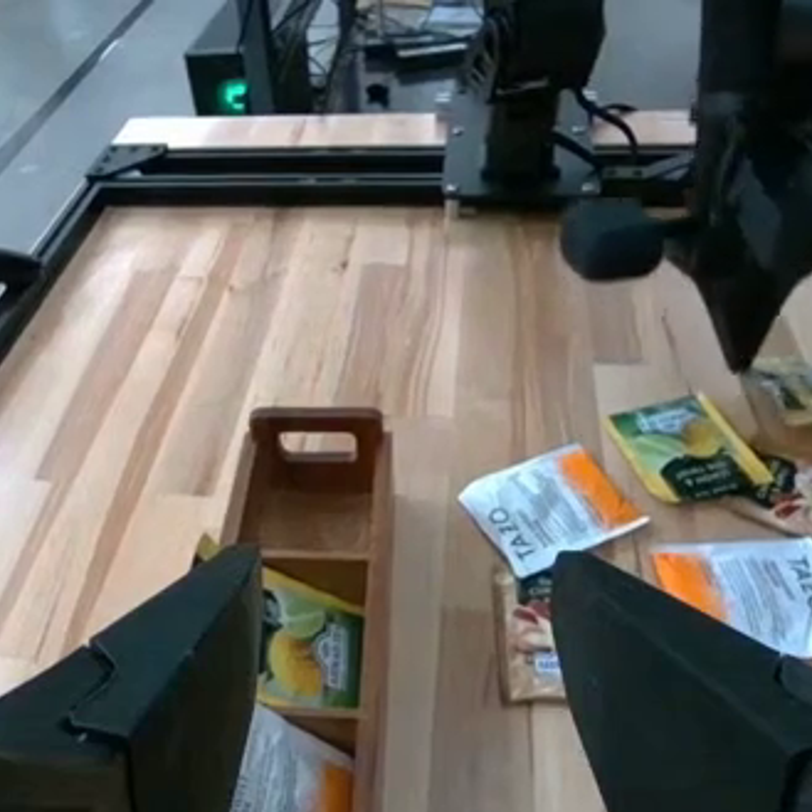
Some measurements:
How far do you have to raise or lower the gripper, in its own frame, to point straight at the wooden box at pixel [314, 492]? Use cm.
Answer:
down by 12cm
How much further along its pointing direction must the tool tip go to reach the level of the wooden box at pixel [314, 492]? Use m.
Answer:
around 0.32m
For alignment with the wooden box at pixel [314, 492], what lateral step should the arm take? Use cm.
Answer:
left by 3cm
